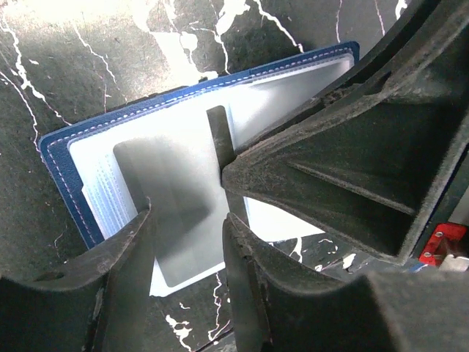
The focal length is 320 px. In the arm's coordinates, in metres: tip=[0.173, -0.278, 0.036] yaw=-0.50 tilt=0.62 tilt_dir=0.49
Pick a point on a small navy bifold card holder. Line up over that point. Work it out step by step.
Small navy bifold card holder: at (151, 150)
Going straight down, the gripper lands at: (180, 207)
Gap right in the picture ≈ -0.013 m
Gap up in the picture ≈ 0.030 m
Picture right, in the arm's axes = (cos(yaw), sin(yaw)) = (cos(-0.50), sin(-0.50)) = (0.878, -0.479)
Picture up, in the arm's axes = (-sin(yaw), cos(yaw)) = (0.479, 0.878)
Move = gap right · picture right + gap up · picture up = -0.013 · (0.878, -0.479) + 0.030 · (0.479, 0.878) = (0.003, 0.033) m
New position = tip + move = (0.173, -0.278) + (0.003, 0.033) = (0.176, -0.245) m
Length of the move = √(0.003² + 0.033²) = 0.033 m
Lined up before the move (within 0.02 m)? 0.033 ≥ 0.02, so no
